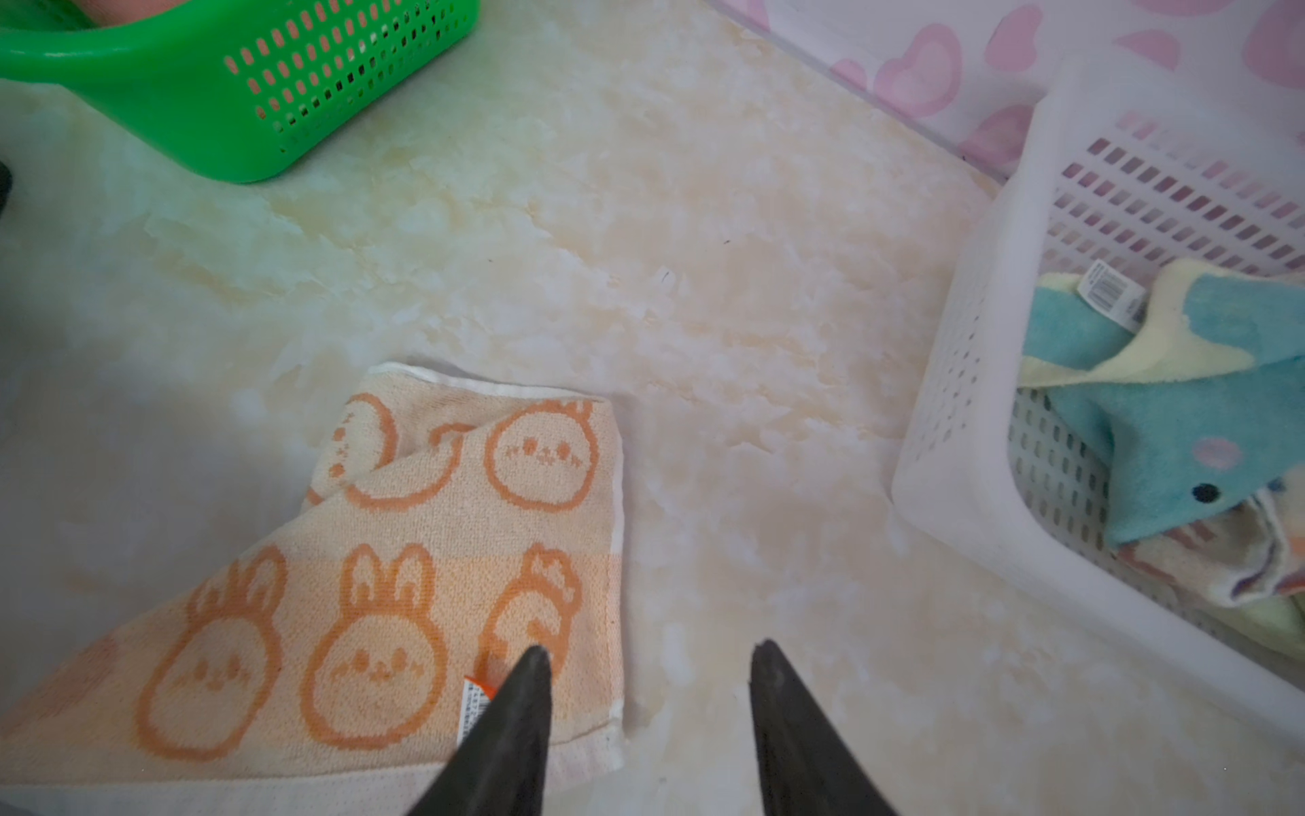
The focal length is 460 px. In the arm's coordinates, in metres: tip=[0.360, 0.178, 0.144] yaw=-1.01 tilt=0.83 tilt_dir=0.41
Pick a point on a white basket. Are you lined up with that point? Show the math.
White basket: at (989, 353)
Going straight down, the gripper lands at: (600, 624)
Error right in the image ≈ 0.129 m
Error up in the image ≈ 0.088 m
Image right, in the arm's axes = (cos(yaw), sin(yaw)) = (cos(-1.01), sin(-1.01)) = (0.532, -0.847)
Image up, in the arm's axes = (-sin(yaw), cos(yaw)) = (0.847, 0.532)
Move = error right * image right + error up * image up = 0.129 * (0.532, -0.847) + 0.088 * (0.847, 0.532) = (0.143, -0.062) m
Goal = tip + move = (0.360, 0.178) + (0.143, -0.062) = (0.503, 0.116) m
Length of the move = sqrt(0.143^2 + (-0.062)^2) = 0.156 m
Lined up (within 0.02 m)? 0.156 >= 0.02, so no
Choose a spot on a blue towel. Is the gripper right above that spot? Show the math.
Blue towel: at (1164, 424)
Going straight down, the gripper lands at: (600, 624)
Error right in the image ≈ 0.265 m
Error up in the image ≈ 0.084 m
Image right, in the arm's axes = (cos(yaw), sin(yaw)) = (cos(-1.01), sin(-1.01)) = (0.532, -0.847)
Image up, in the arm's axes = (-sin(yaw), cos(yaw)) = (0.847, 0.532)
Move = error right * image right + error up * image up = 0.265 * (0.532, -0.847) + 0.084 * (0.847, 0.532) = (0.212, -0.180) m
Goal = tip + move = (0.360, 0.178) + (0.212, -0.180) = (0.572, -0.002) m
Length of the move = sqrt(0.212^2 + (-0.180)^2) = 0.278 m
Lined up (within 0.02 m)? 0.278 >= 0.02, so no
